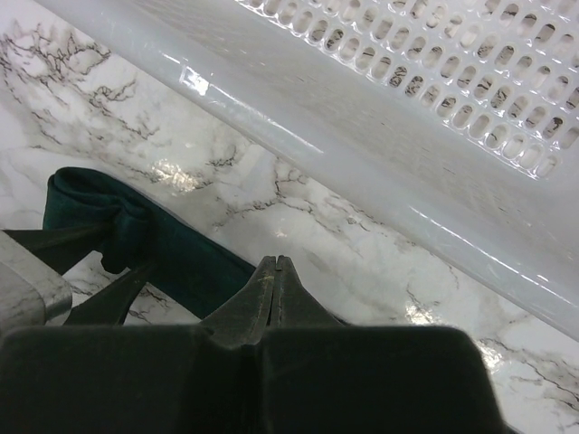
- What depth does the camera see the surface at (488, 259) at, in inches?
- Looks like 3.7 in.
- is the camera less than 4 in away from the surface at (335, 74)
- No.
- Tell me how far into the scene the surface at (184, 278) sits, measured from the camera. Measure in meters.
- Approximately 0.227 m.
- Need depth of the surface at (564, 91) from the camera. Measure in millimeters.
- It's 167 mm away.
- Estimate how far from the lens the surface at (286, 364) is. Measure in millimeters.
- 32 mm from the camera.
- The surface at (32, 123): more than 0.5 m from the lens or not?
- No.
